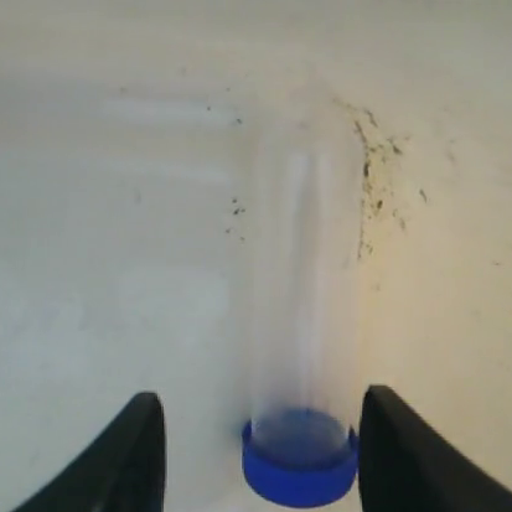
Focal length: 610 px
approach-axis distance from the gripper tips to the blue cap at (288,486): 4 cm
